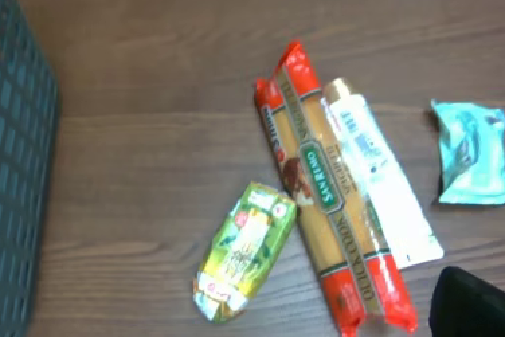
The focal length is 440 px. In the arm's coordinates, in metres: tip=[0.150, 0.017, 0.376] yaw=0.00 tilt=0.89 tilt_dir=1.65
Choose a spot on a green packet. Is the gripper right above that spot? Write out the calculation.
Green packet: at (250, 238)
Where the gripper would land: (226, 325)
Error right in the image ≈ 0.027 m
Error up in the image ≈ 0.083 m
Image right, in the arm's axes = (cos(yaw), sin(yaw)) = (cos(0.00), sin(0.00)) = (1.000, 0.000)
Image up, in the arm's axes = (-sin(yaw), cos(yaw)) = (0.000, 1.000)
Move = error right * image right + error up * image up = 0.027 * (1.000, 0.000) + 0.083 * (0.000, 1.000) = (0.027, 0.083) m
Goal = tip + move = (0.150, 0.017) + (0.027, 0.083) = (0.177, 0.100) m
Length of the move = sqrt(0.027^2 + 0.083^2) = 0.087 m
Lined up (within 0.02 m)? 0.087 >= 0.02, so no
